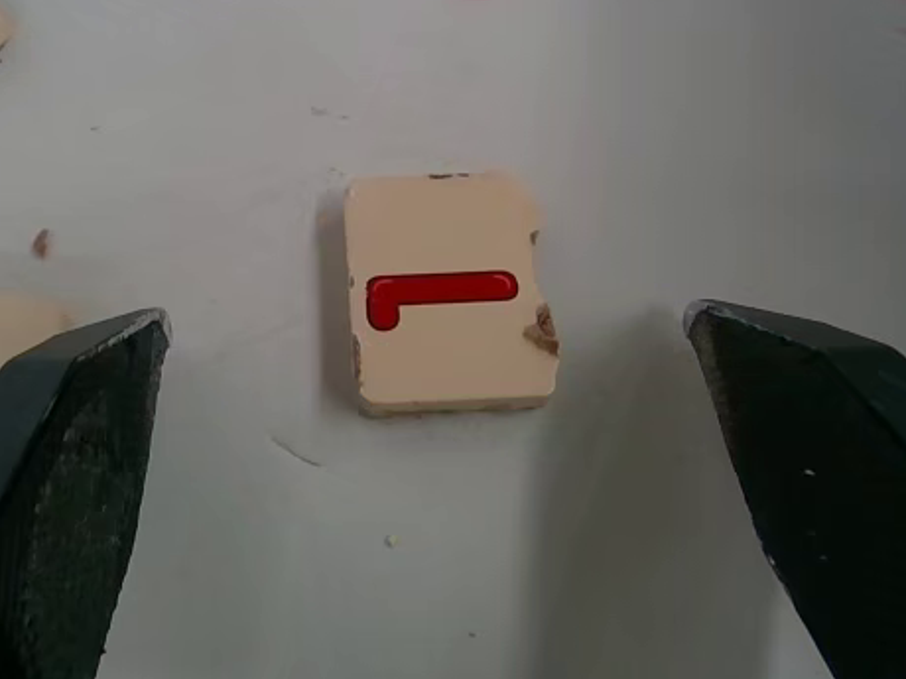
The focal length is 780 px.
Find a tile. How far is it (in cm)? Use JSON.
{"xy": [452, 329], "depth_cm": 10.2}
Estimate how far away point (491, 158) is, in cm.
12.4
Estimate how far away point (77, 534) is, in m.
0.072
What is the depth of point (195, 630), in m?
0.089
